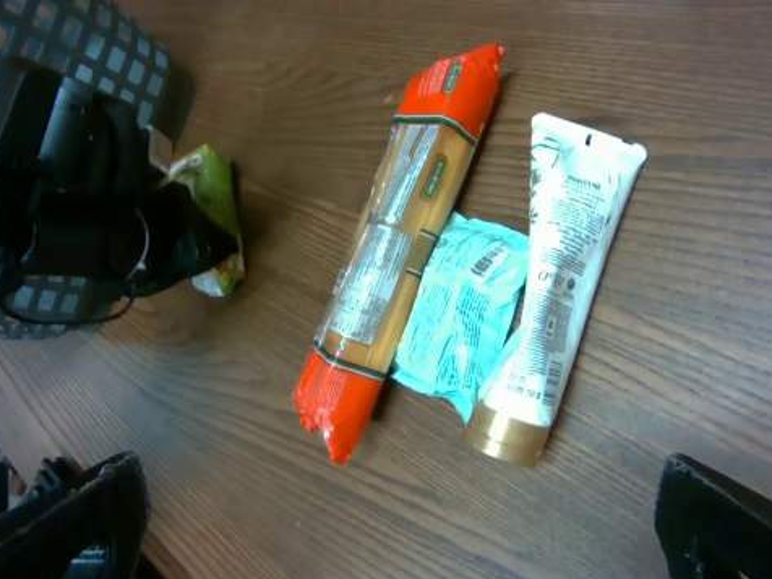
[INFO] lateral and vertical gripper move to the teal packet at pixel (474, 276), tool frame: 0.05 m right; 0.07 m down.
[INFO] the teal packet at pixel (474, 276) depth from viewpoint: 0.35 m.
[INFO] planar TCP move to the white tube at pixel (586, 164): 0.11 m right; 0.01 m up.
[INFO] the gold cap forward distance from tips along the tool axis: 0.17 m.
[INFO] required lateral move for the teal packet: Right.
